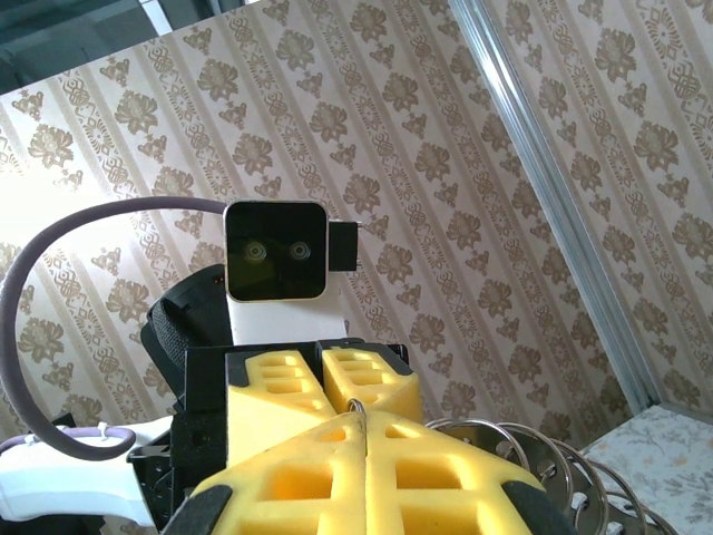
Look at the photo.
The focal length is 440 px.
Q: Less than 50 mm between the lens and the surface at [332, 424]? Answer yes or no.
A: no
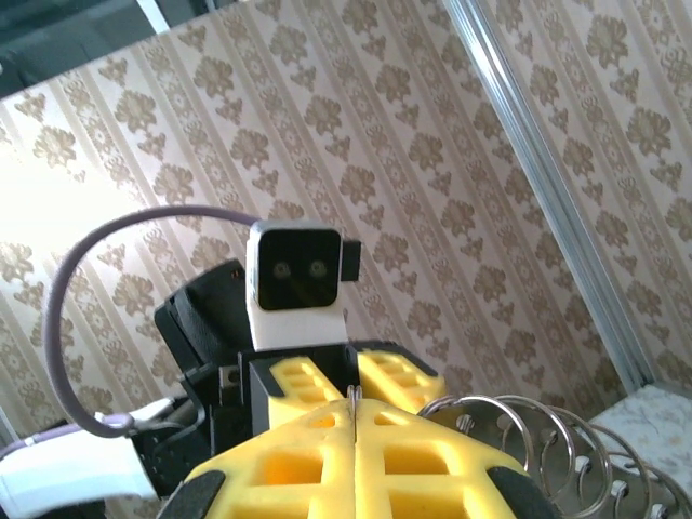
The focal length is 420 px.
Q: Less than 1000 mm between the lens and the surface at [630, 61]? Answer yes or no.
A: yes
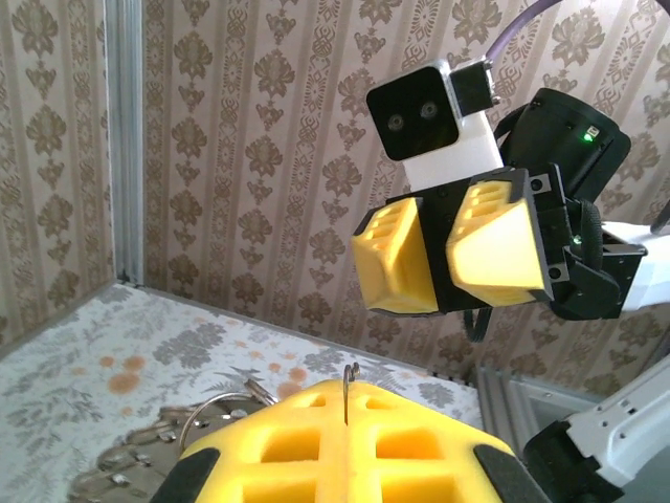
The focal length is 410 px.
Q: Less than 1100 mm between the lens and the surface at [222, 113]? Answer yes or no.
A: yes
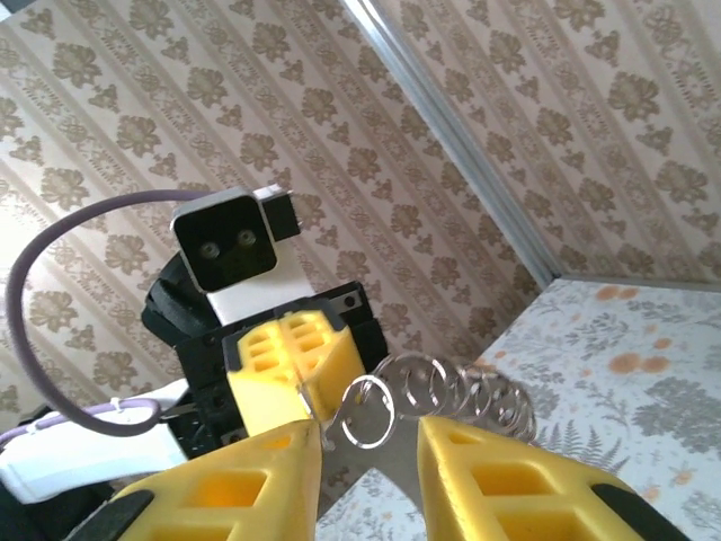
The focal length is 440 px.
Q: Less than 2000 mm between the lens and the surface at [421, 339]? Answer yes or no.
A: yes
